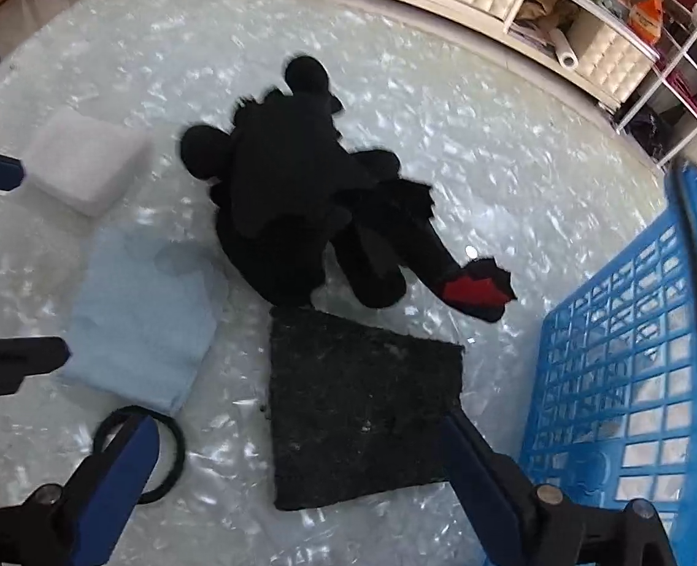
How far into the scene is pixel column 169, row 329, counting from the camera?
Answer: 0.143 m
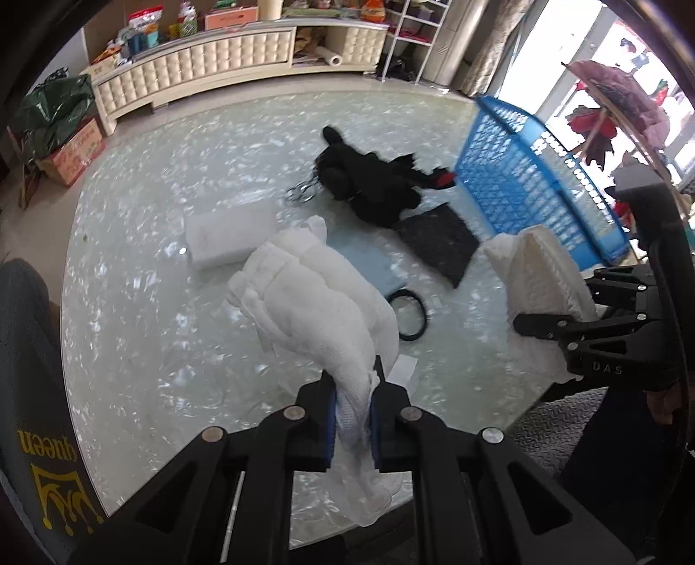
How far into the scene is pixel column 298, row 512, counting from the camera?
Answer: 0.158 m
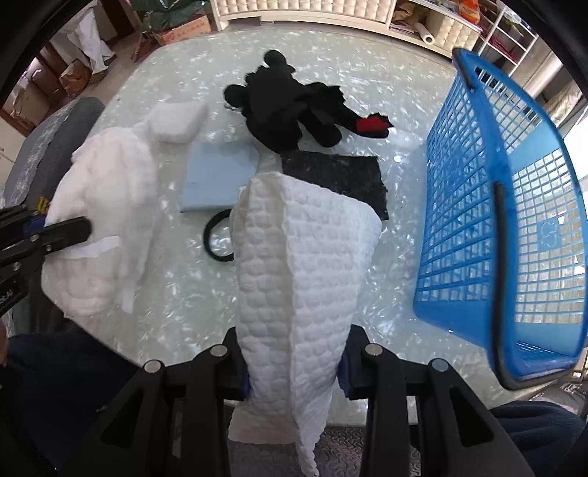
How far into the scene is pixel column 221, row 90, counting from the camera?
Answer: 0.208 m
